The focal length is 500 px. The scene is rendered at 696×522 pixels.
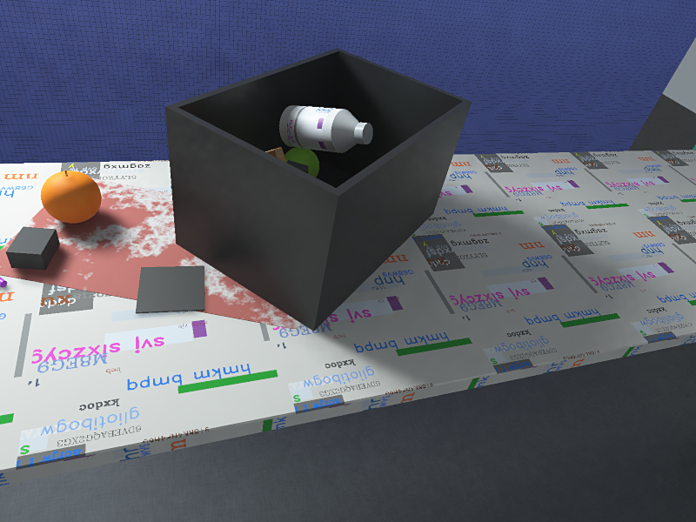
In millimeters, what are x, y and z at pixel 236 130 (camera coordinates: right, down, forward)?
(-164, -192, 731)

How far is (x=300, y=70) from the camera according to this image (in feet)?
2.610

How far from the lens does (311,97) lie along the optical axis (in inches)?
33.80

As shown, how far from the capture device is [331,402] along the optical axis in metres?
0.595

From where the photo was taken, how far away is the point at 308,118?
2.397ft

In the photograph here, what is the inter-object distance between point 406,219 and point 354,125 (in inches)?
6.88

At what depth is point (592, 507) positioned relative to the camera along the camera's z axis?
1.509 meters

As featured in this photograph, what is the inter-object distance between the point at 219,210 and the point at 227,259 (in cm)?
7.8

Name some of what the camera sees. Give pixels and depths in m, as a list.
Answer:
- bottle [323, 129]: 0.716 m
- tile [170, 289]: 0.682 m
- block [33, 248]: 0.661 m

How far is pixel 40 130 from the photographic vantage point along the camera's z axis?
110.8cm

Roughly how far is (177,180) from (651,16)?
1446mm

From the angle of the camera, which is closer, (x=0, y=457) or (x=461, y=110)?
(x=0, y=457)

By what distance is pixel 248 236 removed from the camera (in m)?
0.647

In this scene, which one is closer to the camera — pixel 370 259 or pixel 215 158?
pixel 215 158

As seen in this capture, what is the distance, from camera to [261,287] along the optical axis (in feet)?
2.256

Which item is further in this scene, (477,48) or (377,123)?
(477,48)

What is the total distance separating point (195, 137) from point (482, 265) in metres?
0.499

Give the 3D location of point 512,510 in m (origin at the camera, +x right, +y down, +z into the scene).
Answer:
(0.483, 0.731, 1.462)
